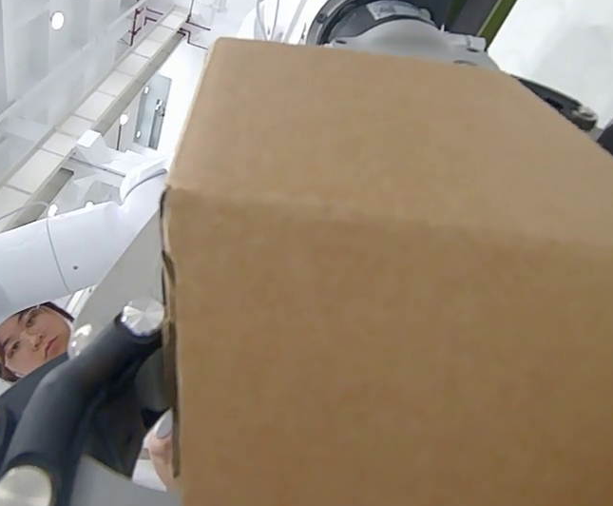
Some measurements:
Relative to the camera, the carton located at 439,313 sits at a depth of 6 centimeters.
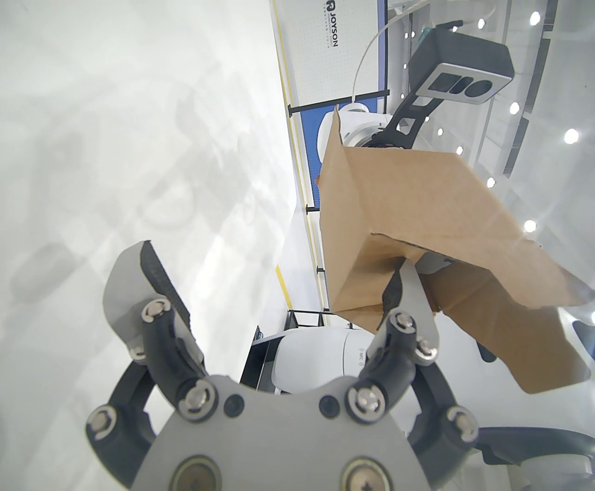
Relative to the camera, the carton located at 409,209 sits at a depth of 11 centimeters.
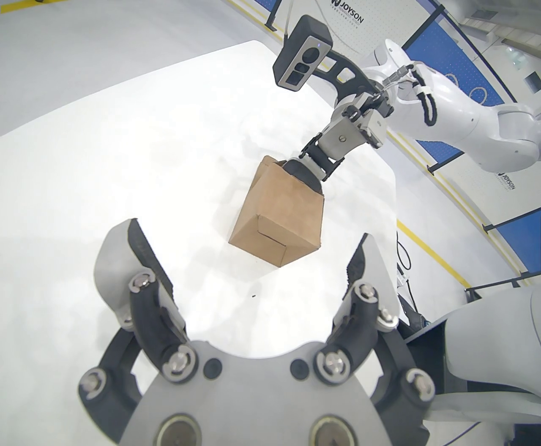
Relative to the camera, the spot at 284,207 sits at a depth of 22 centimeters.
